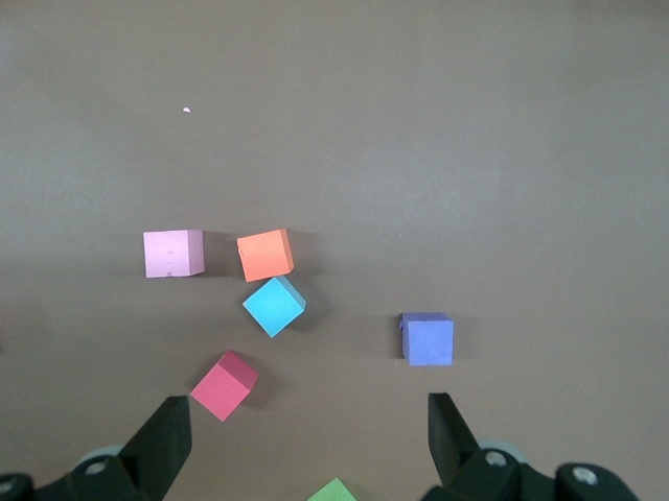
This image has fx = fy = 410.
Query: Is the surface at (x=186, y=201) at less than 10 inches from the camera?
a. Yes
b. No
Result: b
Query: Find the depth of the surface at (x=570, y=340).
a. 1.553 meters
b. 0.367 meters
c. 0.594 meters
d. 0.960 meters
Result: c
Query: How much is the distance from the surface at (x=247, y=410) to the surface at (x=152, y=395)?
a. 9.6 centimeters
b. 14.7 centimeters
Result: b
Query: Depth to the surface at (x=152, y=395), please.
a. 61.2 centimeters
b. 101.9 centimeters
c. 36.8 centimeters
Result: a
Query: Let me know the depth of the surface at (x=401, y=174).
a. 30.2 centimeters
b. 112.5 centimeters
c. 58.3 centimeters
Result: c
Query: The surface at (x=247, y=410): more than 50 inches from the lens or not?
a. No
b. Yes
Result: a
